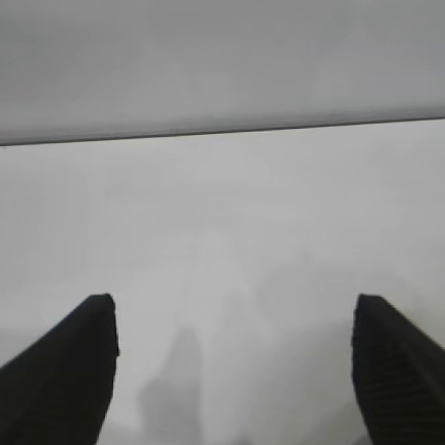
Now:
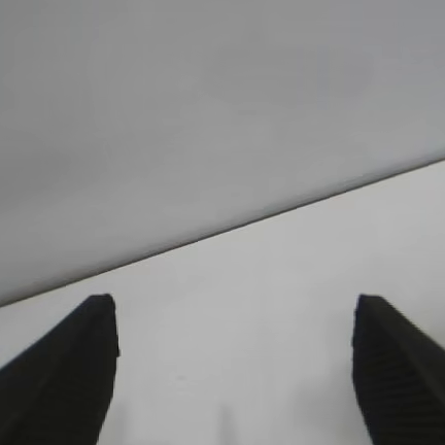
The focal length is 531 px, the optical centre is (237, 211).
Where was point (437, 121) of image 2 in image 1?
out of view
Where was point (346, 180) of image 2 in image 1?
[347, 119]
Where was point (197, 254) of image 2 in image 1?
[146, 160]
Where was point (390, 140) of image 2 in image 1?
[414, 84]
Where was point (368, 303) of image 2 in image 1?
on the gripper
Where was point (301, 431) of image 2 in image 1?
[230, 410]
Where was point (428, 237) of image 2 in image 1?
[425, 210]
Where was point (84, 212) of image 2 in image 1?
[4, 55]
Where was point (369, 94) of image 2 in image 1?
[421, 10]
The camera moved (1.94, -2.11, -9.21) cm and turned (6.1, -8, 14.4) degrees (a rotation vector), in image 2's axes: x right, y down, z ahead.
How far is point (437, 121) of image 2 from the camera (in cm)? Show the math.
Same point in image 1: out of view, so can't triangulate
Estimated depth: about 42.9 cm
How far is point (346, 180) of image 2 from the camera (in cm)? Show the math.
Same point in image 1: (347, 119)
Lens distortion: small
With the camera's turn undone = (347, 119) rotated by (-6.1, 8, -14.4) degrees = (404, 139)
Disparity in x = 404 - 346 = 58 px
Pixels from centre = 404 - 237 = 167 px
Depth = (focal length * move right - pixels from centre * move ahead) / disparity = (531 * 1.94 - 167 * (-9.21)) / 58 = (1030.14 - (-1538.07)) / 58 = 2568.21 / 58 = 44.3 cm
